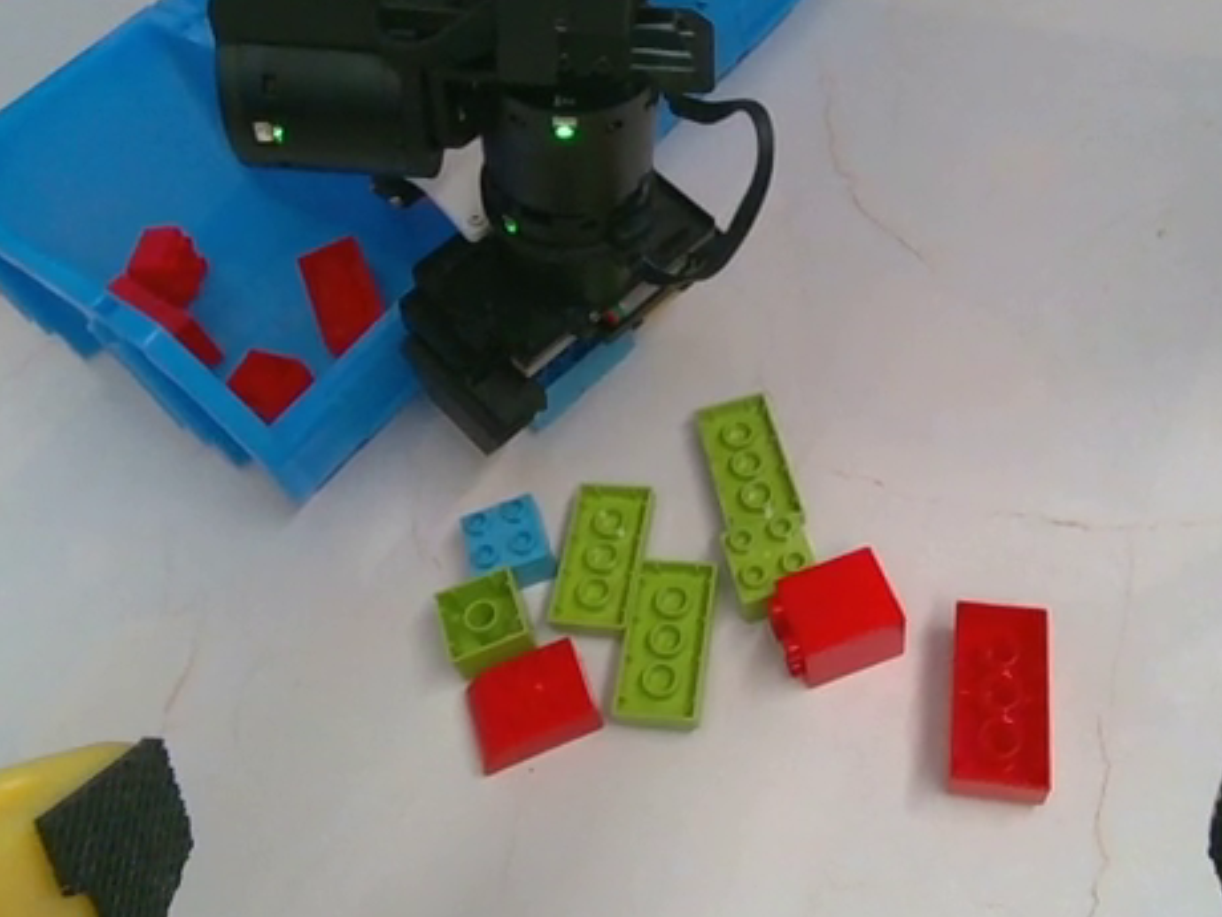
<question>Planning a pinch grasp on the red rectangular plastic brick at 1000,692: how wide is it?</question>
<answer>3.2 centimeters</answer>
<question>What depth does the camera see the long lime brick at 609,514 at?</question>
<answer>43.7 centimeters</answer>
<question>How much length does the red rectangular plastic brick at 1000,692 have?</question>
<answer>6.5 centimeters</answer>
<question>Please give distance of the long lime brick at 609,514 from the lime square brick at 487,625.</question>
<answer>6.7 centimeters</answer>
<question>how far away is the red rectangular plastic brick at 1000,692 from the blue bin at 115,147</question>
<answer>50.0 centimeters</answer>
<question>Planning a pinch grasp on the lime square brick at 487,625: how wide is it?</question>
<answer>3.3 centimeters</answer>
